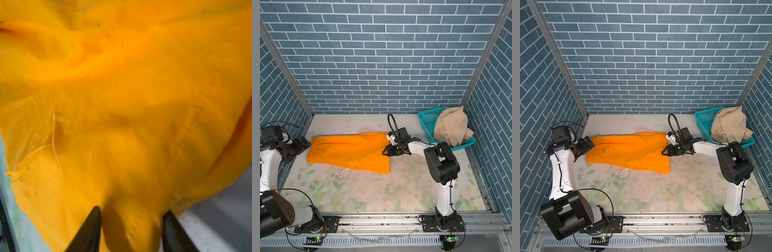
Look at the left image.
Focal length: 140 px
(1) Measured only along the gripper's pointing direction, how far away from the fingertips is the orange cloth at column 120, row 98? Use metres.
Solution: 0.055 metres
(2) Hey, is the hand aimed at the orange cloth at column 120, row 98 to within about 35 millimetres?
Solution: No
